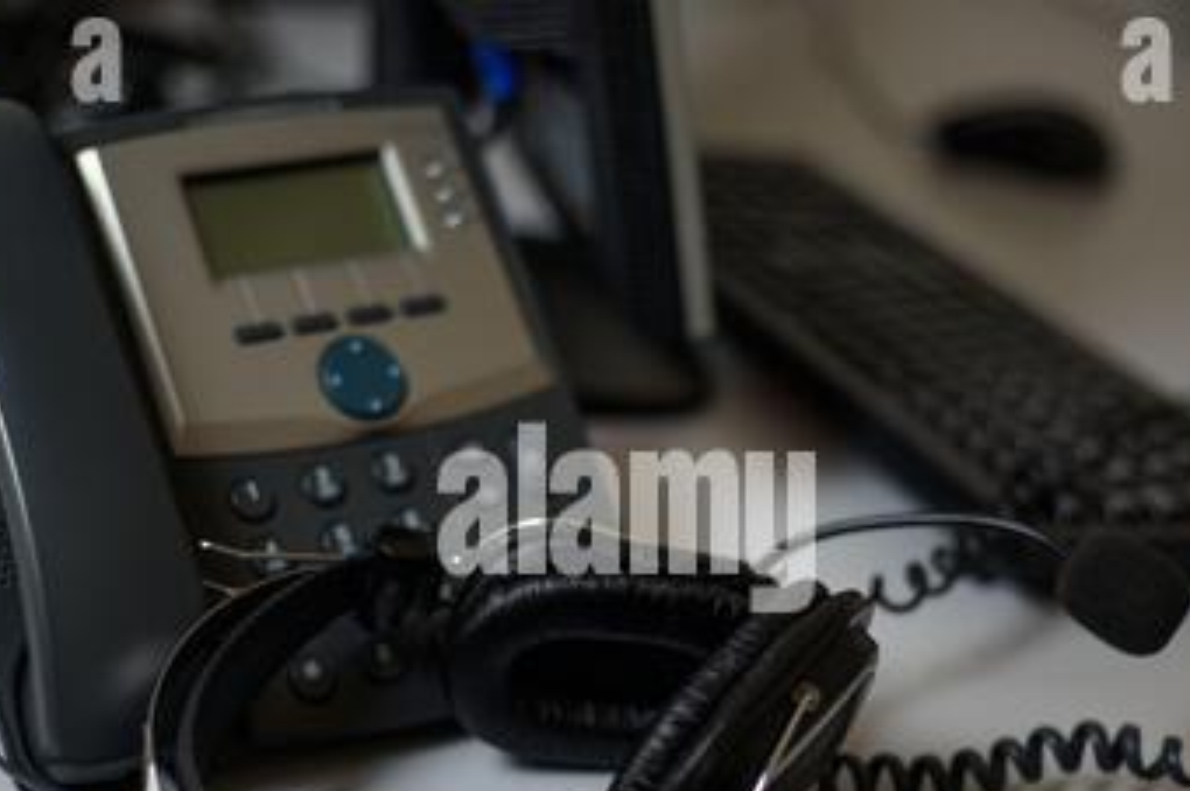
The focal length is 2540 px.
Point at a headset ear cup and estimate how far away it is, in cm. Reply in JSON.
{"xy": [579, 659], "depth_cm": 72.0}
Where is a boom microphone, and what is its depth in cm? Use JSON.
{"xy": [1083, 575], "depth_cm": 75.2}
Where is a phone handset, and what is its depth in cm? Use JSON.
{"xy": [40, 418], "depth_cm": 71.0}
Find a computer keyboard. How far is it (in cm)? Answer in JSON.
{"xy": [992, 383], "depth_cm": 92.8}
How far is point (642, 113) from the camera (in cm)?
86.8
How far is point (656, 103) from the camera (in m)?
0.86
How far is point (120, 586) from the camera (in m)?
0.70
